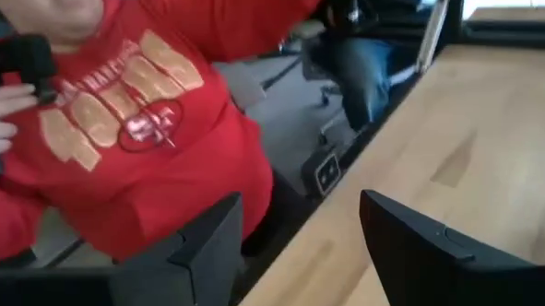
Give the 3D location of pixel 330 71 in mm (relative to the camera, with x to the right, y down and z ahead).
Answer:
(272, -381, 1376)

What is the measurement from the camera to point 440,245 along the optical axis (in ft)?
0.209

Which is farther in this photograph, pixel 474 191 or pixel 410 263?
pixel 474 191

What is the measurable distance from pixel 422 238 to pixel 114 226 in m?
0.490

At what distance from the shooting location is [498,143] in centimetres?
38.0

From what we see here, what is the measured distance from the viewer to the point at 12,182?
397mm

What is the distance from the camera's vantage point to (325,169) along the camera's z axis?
14.91 inches

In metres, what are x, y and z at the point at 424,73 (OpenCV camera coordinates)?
(0.277, -0.145, 0.531)

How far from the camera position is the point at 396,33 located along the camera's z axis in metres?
0.640

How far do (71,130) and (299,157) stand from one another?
1.330 metres

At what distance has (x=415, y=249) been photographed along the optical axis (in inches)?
2.75

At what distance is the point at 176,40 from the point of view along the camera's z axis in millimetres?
478

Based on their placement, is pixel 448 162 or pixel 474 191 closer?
pixel 474 191

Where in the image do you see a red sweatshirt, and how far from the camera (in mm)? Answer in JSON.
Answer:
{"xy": [135, 123], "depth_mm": 432}

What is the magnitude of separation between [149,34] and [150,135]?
6.28 inches

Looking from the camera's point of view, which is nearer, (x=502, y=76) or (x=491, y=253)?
(x=491, y=253)

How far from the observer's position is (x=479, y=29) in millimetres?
556

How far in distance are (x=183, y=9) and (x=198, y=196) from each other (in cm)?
29.9
